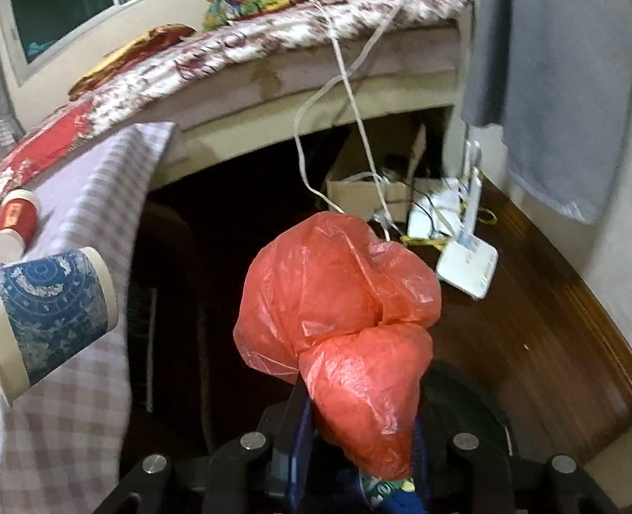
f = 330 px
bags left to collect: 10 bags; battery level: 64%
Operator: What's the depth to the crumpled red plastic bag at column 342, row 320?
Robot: About 10.5 centimetres
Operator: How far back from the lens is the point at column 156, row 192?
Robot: About 68.9 centimetres
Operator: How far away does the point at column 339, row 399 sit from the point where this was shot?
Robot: About 9.3 centimetres
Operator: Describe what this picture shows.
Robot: A gripper holds a crumpled red plastic bag in a room with a bed, a cloth-covered table with paper cups, and white electronic devices on a dark wood floor.
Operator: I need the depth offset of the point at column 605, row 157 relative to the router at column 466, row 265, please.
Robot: About -38.0 centimetres
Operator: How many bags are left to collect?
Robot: 10 bags
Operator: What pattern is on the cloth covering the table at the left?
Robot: A checked pattern
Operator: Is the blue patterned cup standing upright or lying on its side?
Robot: Lying on its side
